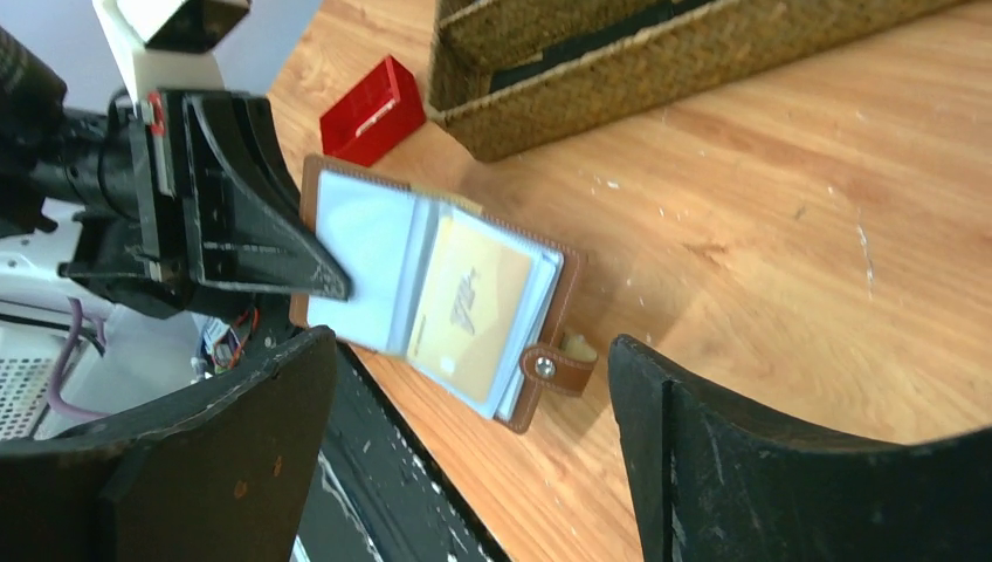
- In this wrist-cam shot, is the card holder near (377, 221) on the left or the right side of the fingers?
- Left!
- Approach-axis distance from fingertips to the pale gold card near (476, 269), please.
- Approximately 79 millimetres.
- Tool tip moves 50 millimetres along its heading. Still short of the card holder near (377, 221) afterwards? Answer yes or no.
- yes
